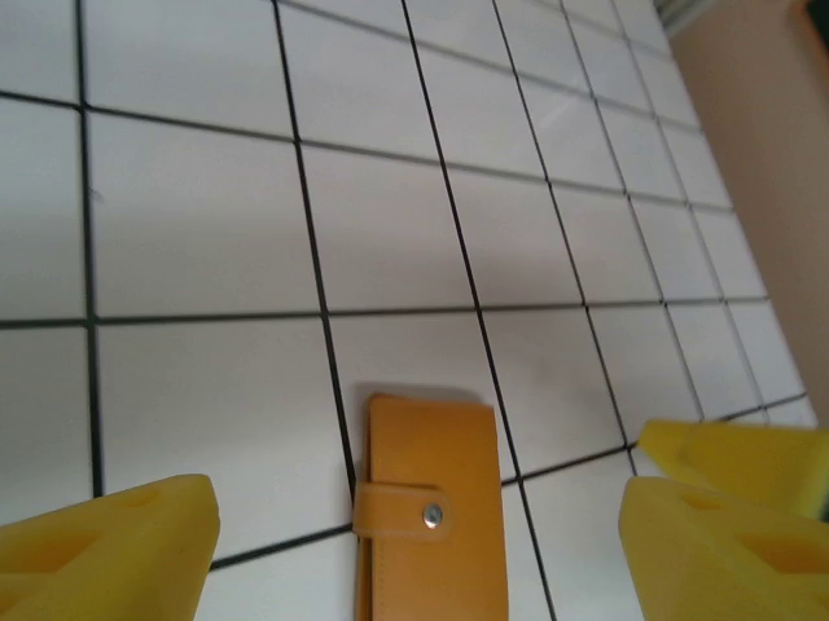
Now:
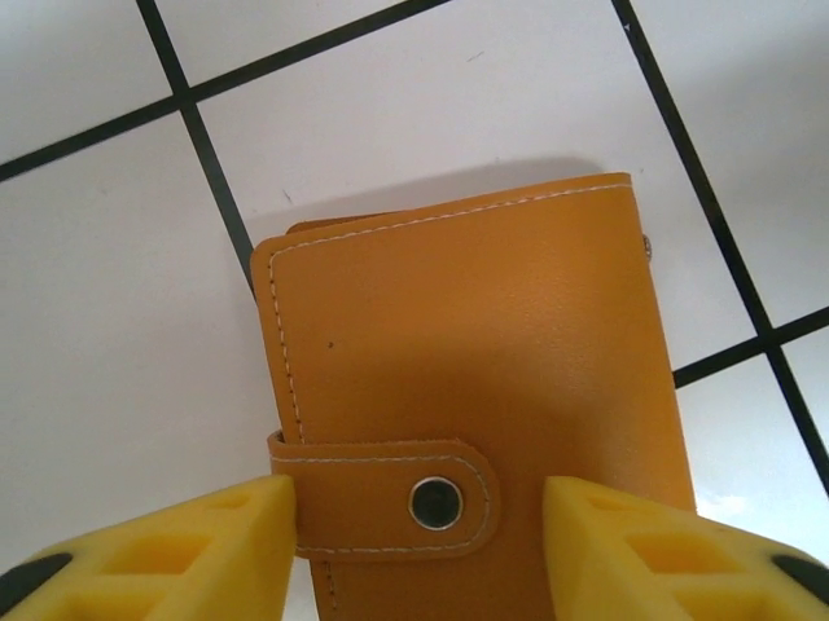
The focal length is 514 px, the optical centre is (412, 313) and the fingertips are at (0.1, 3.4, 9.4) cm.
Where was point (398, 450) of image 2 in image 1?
[420, 490]
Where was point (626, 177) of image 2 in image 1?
[492, 407]
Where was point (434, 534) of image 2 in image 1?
[431, 529]
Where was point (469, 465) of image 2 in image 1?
[445, 501]
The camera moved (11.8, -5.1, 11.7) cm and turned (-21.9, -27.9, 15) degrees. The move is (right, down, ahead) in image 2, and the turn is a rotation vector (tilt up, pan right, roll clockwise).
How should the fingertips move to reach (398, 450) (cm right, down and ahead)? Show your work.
In image 1: (420, 490)
Lens distortion: small
Without the rotation = (420, 490) rotated by (21.9, 27.9, -15) degrees = (712, 251)
Shift in x = 712 - 398 = 314 px
Pixels from centre = 712 - 412 = 300 px
Depth = (focal length * move right - pixels from centre * move ahead) / shift = (514 * 11.8 - 300 * 11.7) / 314 = (6065.2 - 3510) / 314 = 2555.2 / 314 = 8.1 cm
Right of the camera = (x - centre x) * depth / focal length = (398 - 412) * 8.1 / 514 = -0.2 cm
Down from the camera = (y - centre y) * depth / focal length = (450 - 313) * 8.1 / 514 = 2.2 cm
From the fingertips = (right, down, depth) - fingertips = (-0.2, 2.2, 8.1) - (0.1, 3.4, 9.4) = (-0.3, -1.2, -1.3) cm
Between the fingers? maybe
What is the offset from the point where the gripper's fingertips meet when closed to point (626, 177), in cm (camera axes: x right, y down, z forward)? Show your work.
In image 1: (492, 407)
Lens distortion: small
Without the rotation = (492, 407) rotated by (21.9, 27.9, -15) degrees = (799, 134)
Shift in x = 799 - 626 = 173 px
Pixels from centre = 799 - 412 = 387 px
Depth = (focal length * move right - pixels from centre * move ahead) / shift = (514 * 11.8 - 387 * 11.7) / 173 = (6065.2 - 4527.9) / 173 = 1537.3 / 173 = 8.9 cm
Right of the camera = (x - centre x) * depth / focal length = (626 - 412) * 8.9 / 514 = 3.7 cm
Down from the camera = (y - centre y) * depth / focal length = (177 - 313) * 8.9 / 514 = -2.4 cm
From the fingertips = (right, down, depth) - fingertips = (3.7, -2.4, 8.9) - (0.1, 3.4, 9.4) = (3.6, -5.8, -0.5) cm
Between the fingers? no
